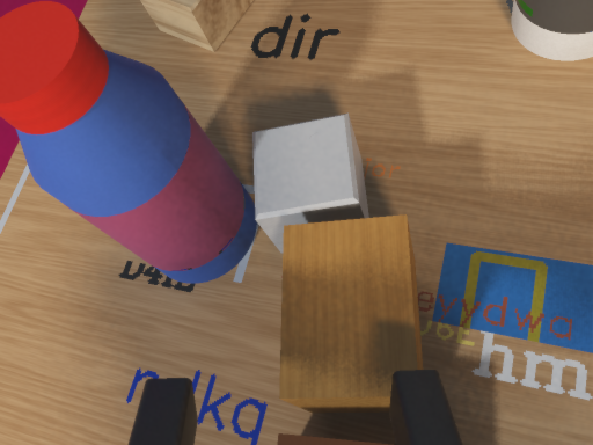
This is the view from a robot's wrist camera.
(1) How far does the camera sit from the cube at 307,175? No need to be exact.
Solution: It's 7 in away.
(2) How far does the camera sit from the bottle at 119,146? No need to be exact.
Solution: It's 6 in away.
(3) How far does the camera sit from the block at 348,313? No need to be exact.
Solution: It's 6 in away.
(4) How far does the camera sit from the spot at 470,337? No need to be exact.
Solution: It's 7 in away.
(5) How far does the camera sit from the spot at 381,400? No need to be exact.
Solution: It's 6 in away.
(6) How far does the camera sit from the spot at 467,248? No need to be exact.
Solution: It's 8 in away.
